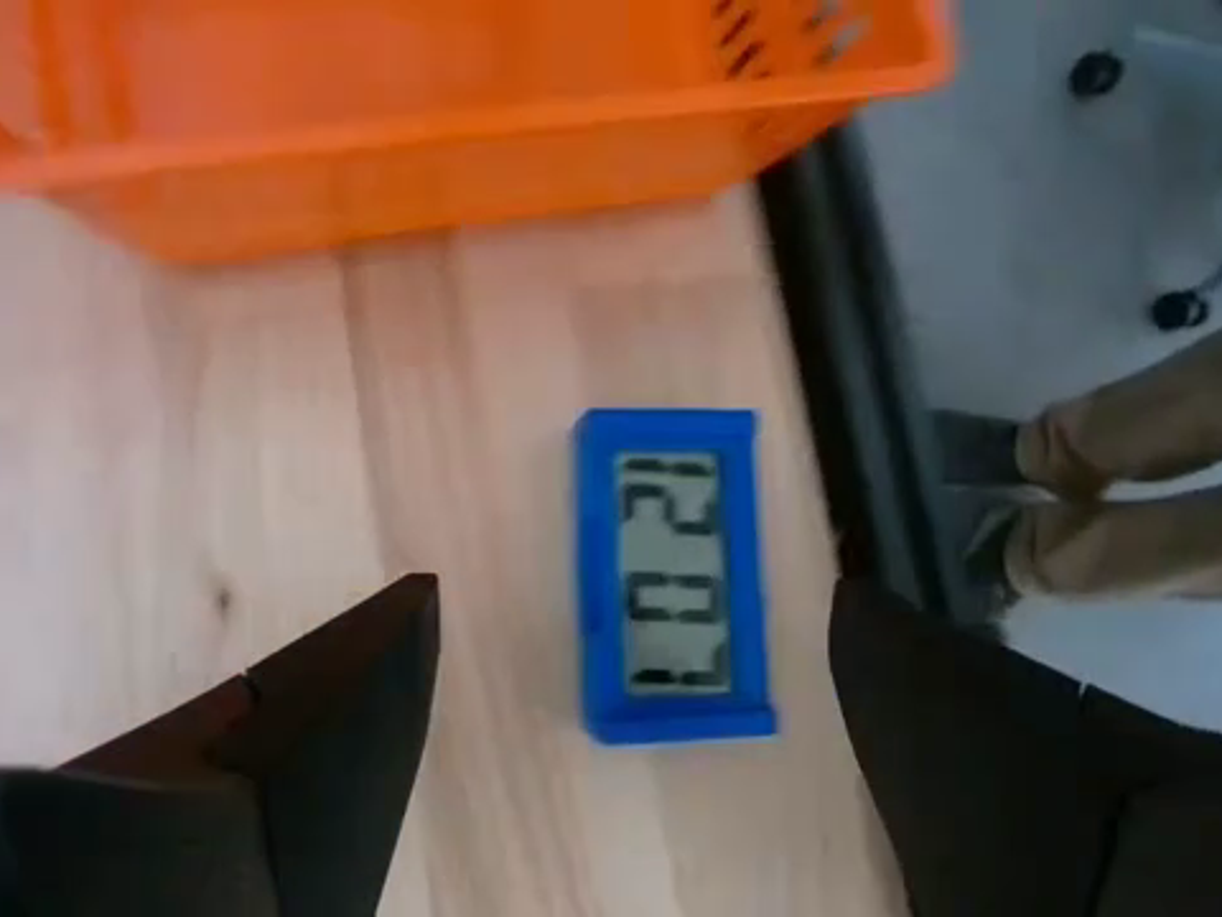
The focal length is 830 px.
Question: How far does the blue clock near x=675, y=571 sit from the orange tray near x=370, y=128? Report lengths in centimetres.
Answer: 9.8 cm

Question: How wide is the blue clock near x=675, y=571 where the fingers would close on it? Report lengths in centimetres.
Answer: 3.7 cm

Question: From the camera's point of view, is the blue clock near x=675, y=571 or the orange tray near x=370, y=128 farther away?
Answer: the blue clock

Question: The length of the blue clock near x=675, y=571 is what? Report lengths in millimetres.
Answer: 65 mm

